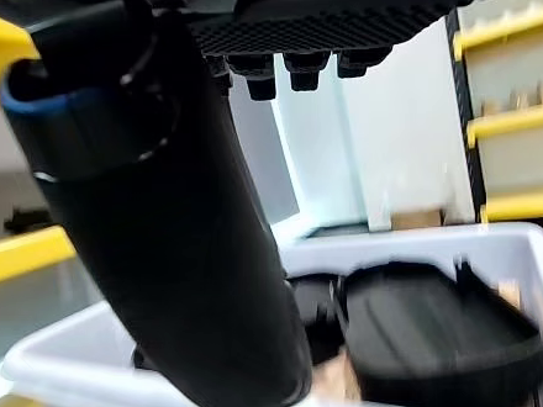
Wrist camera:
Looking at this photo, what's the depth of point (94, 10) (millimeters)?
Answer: It's about 46 mm away.
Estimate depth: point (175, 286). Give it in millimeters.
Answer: 62 mm, roughly.
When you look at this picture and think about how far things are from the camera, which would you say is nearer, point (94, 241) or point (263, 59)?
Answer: Point (94, 241) is in front.
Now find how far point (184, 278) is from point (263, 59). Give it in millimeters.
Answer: ~77 mm
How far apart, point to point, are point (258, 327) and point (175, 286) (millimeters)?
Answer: Roughly 18 mm.
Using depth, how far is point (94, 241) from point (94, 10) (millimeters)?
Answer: Looks like 32 mm.
